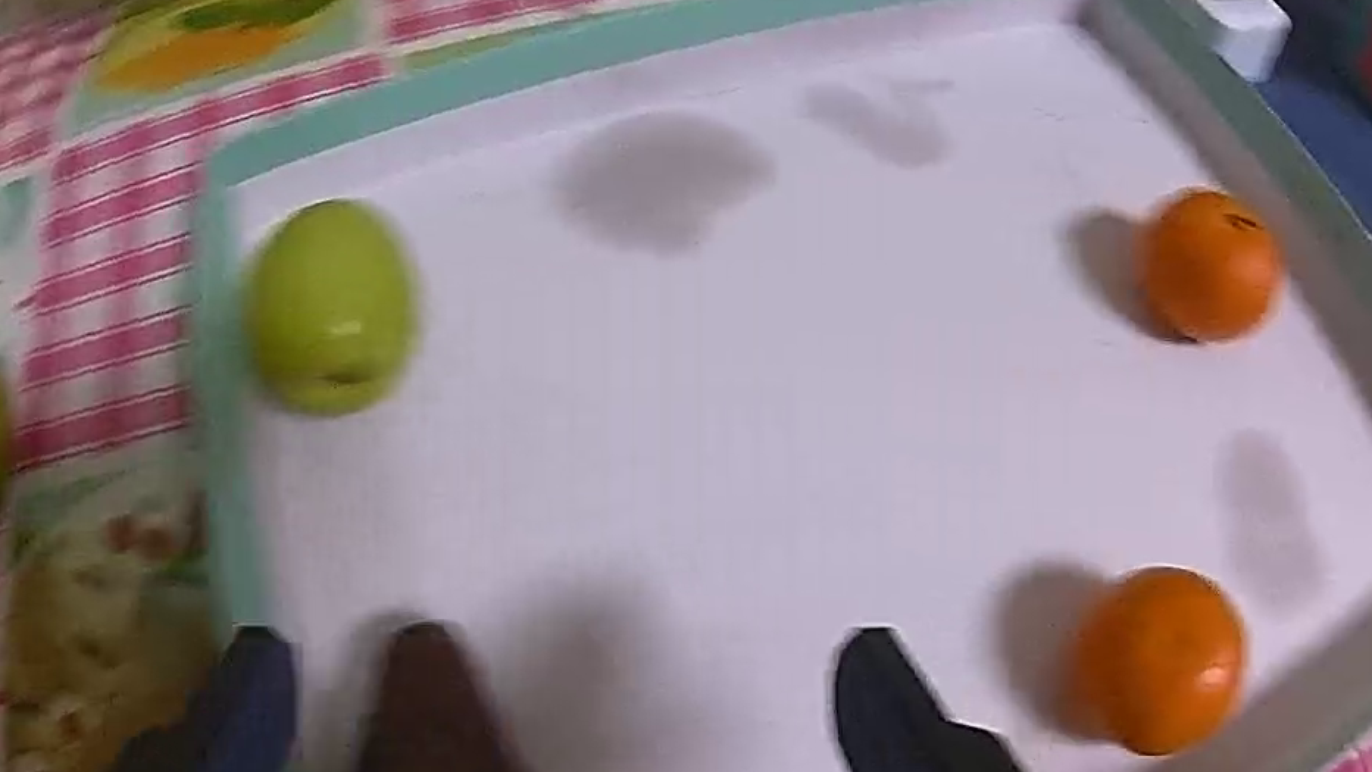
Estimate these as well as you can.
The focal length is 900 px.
the white tray z-depth: 0.203 m.
object width the green fruit seen at column 328, row 294: 0.037 m.
camera-to-green fruit seen at column 328, row 294 distance: 0.180 m.
